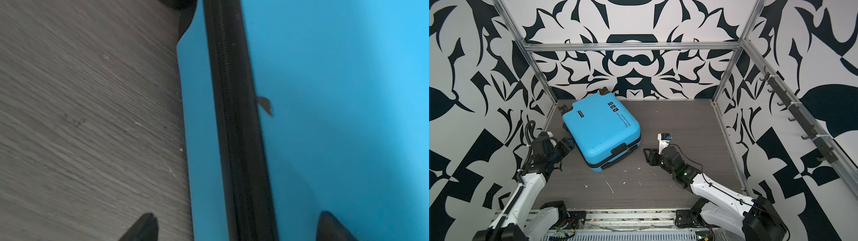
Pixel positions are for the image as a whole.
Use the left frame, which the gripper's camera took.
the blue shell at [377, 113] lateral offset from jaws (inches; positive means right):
2.1
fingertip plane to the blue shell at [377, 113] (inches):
0.5
